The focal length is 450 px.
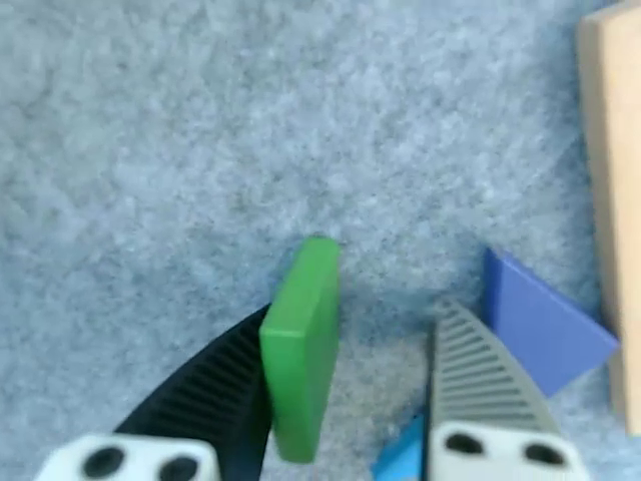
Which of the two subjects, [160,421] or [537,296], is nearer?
[160,421]

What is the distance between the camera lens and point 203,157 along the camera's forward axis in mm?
102

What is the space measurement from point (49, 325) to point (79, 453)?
0.198 ft

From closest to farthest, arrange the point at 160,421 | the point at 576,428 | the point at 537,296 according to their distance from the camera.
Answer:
the point at 160,421
the point at 537,296
the point at 576,428

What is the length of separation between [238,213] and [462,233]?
0.179ft

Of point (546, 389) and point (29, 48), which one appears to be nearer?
point (29, 48)

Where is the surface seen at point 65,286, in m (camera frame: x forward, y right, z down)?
(0.116, -0.065, 0.012)

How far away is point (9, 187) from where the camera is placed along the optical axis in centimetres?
10.4

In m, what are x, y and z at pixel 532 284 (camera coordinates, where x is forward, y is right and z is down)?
(0.113, 0.053, 0.011)

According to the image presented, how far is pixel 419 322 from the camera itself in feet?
0.409

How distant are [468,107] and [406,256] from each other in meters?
0.038

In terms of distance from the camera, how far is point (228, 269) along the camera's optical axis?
0.376 feet

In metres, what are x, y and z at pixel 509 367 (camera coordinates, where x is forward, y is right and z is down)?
(0.094, 0.039, 0.026)

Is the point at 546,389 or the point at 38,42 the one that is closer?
the point at 38,42

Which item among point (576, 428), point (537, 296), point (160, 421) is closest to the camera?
point (160, 421)

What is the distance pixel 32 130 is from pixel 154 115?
27mm

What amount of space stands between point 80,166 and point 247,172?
3.7 cm

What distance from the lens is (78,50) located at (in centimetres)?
9.0

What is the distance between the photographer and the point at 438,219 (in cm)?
10.9

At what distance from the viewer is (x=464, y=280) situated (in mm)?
118

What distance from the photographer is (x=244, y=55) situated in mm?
91

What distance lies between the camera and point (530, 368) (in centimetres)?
12.5

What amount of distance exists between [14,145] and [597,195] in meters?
0.130
